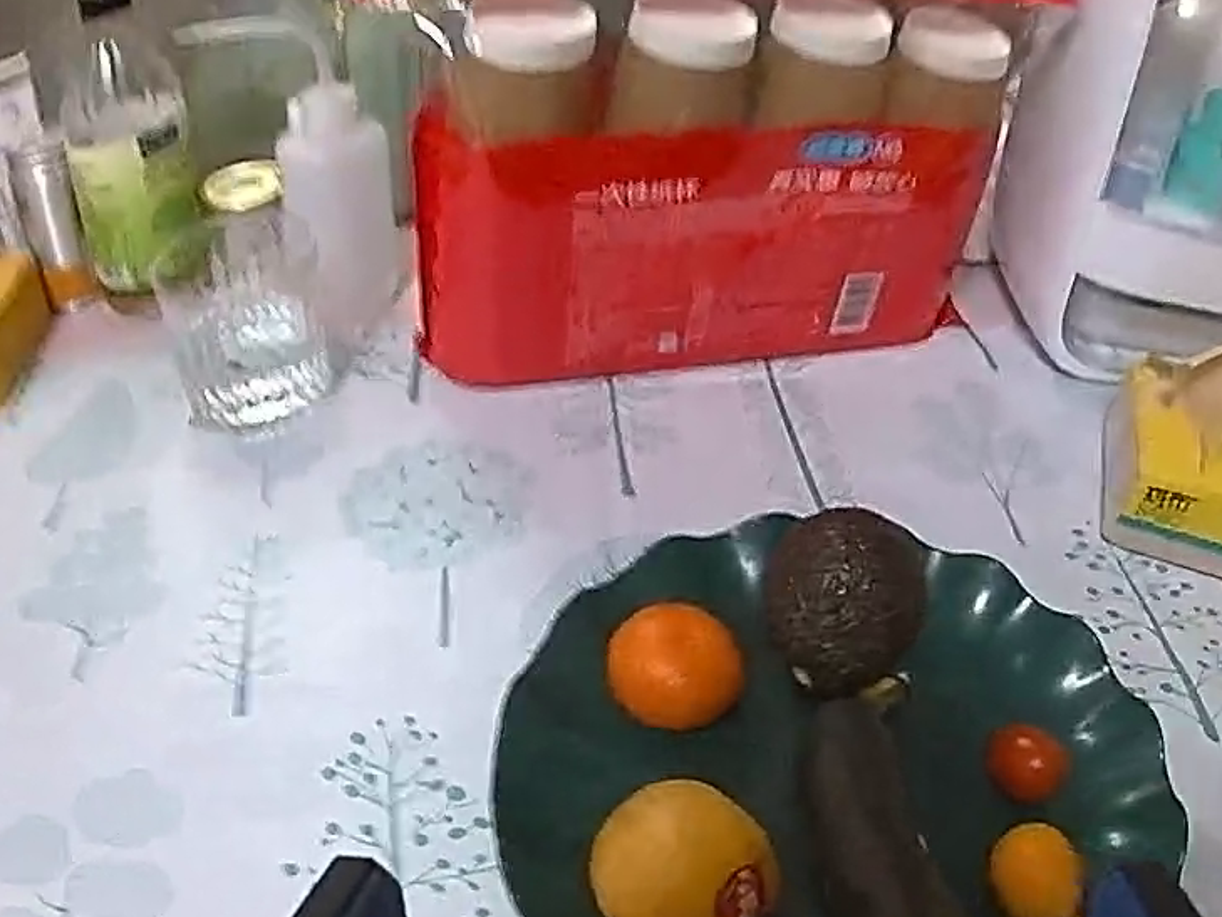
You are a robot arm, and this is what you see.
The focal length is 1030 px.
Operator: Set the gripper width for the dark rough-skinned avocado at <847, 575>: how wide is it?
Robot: Approx. 59 millimetres
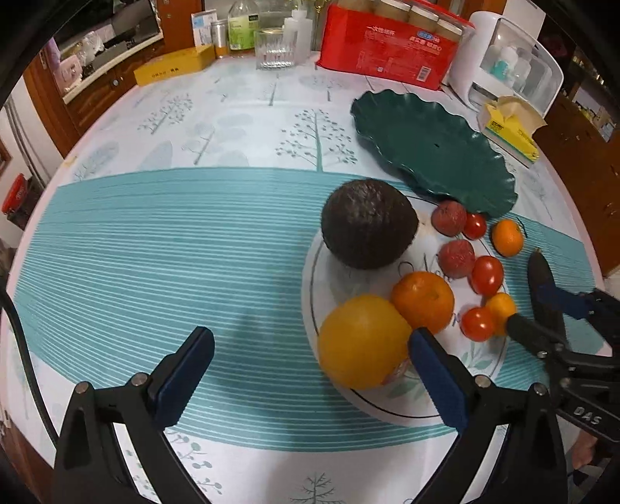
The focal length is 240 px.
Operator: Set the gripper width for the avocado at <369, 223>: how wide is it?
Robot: Approx. 59 millimetres
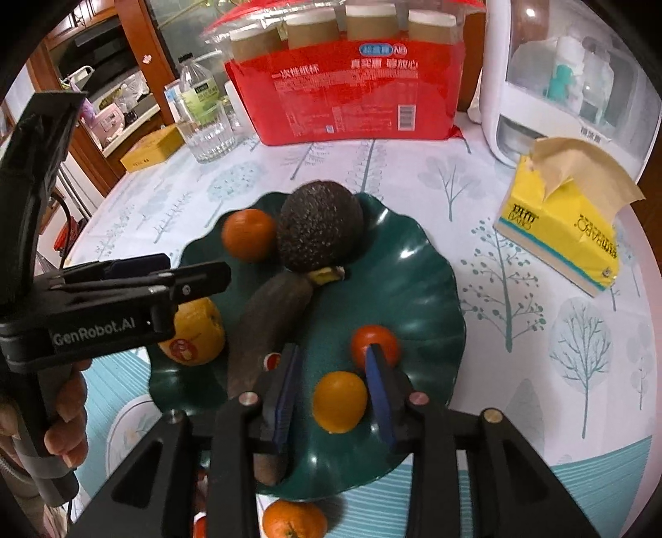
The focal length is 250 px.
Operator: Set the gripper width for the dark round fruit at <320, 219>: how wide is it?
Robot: Approx. 62 millimetres
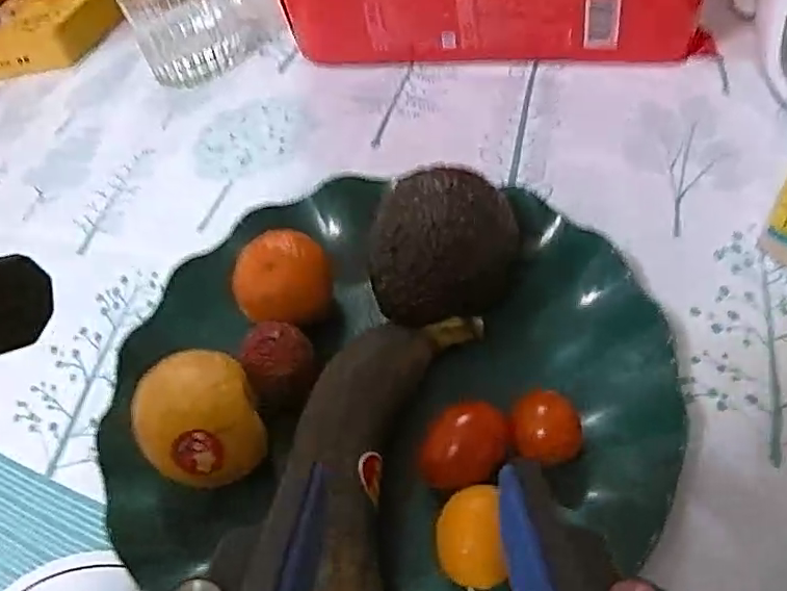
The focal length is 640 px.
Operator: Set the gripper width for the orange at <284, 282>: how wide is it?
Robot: Approx. 45 millimetres
